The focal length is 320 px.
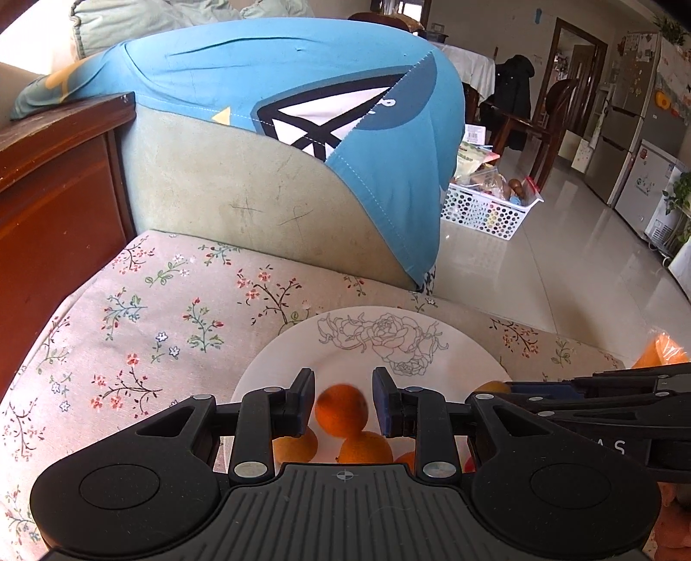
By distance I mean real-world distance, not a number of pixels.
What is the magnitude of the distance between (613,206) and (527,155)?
37.80 inches

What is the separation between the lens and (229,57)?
18.4 cm

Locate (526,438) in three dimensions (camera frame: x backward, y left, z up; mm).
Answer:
(-65, -44, -35)

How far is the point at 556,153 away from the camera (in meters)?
1.506

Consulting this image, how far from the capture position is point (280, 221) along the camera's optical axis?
0.895 ft

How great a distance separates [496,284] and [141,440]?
3.379 feet

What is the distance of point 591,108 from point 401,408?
4902 mm

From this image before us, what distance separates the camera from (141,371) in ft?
0.642

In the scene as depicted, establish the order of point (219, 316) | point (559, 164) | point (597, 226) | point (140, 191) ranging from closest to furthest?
point (219, 316) → point (140, 191) → point (597, 226) → point (559, 164)

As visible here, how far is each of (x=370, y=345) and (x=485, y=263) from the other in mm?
917

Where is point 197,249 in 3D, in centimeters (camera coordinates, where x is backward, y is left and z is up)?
(-28.4, 14.2, 4.7)

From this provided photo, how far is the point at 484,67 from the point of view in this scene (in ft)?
5.317

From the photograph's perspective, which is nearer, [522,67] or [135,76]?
[135,76]

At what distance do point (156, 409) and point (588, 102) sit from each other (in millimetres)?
5062

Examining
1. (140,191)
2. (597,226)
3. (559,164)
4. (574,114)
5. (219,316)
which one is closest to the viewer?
(219,316)

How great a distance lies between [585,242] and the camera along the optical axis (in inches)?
54.59

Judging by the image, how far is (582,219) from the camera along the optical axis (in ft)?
5.429

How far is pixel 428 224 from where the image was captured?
252 millimetres

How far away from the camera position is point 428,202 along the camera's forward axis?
23.6cm

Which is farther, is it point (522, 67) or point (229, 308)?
point (522, 67)

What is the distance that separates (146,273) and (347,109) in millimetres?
227

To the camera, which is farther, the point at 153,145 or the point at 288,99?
the point at 153,145

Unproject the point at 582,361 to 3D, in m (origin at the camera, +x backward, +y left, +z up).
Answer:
(-0.257, -0.239, -0.064)
